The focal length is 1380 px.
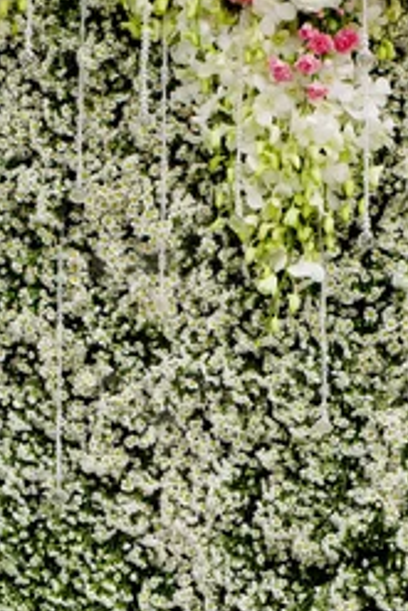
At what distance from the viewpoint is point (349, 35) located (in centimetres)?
199

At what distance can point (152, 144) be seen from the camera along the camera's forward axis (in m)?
2.08

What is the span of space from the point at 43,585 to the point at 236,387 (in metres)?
0.41

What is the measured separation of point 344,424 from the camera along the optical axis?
6.50ft

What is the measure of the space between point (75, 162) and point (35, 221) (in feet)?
0.35

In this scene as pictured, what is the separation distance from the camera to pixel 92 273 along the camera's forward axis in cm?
209

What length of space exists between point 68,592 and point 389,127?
822 millimetres

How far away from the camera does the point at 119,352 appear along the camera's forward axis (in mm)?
2047

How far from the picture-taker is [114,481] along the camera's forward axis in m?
2.03

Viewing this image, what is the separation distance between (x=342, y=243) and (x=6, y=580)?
70cm

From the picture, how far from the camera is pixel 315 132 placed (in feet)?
6.47

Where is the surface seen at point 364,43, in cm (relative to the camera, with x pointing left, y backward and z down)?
(-23, -200, -38)

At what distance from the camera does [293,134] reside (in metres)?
1.98

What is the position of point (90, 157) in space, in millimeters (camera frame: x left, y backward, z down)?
(169, -2097, -221)

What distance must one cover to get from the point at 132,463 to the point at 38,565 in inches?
7.9

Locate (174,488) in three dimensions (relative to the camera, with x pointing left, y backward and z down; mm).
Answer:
(43, -1999, 266)

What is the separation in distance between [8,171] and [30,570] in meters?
0.60

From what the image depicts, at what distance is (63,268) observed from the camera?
6.83 ft
